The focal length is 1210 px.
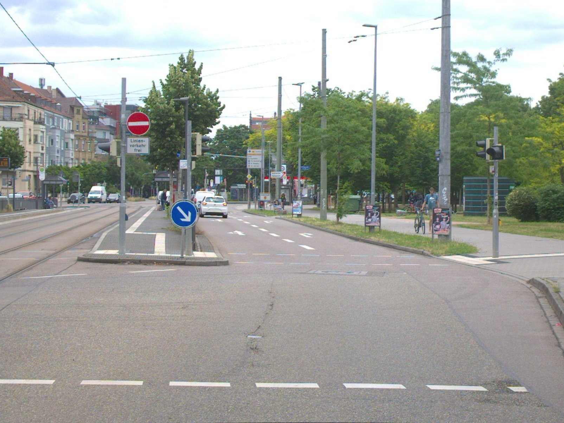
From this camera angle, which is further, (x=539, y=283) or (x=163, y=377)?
(x=539, y=283)

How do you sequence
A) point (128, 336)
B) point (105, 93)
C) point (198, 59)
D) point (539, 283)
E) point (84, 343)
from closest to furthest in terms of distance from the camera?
1. point (84, 343)
2. point (128, 336)
3. point (539, 283)
4. point (105, 93)
5. point (198, 59)

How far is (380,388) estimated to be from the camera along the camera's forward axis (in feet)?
32.4

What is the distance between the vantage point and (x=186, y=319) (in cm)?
1520

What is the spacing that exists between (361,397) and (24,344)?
4.33 metres

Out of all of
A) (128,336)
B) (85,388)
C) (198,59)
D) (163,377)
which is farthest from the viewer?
(198,59)

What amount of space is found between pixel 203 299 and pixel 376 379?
8077 mm

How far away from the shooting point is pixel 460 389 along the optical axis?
1014 cm

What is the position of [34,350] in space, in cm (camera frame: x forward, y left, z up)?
(1180, 241, -135)

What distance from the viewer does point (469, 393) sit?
9.83 m

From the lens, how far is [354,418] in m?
8.50

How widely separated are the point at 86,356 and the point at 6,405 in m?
2.92

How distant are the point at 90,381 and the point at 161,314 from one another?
19.0ft

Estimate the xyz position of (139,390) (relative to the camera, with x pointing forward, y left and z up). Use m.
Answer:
(9.52, 1.12, -1.40)

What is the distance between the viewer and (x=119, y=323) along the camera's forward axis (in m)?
14.5

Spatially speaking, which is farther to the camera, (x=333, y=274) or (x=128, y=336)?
(x=333, y=274)

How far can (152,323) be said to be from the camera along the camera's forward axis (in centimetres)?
1459

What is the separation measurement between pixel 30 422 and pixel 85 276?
48.9 ft

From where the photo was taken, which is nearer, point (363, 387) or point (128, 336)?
point (363, 387)

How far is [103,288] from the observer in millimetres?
20159

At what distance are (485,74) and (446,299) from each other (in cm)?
4088

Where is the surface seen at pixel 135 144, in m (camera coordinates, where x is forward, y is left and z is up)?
(30.78, 3.73, 1.69)

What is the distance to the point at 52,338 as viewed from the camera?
1285 cm
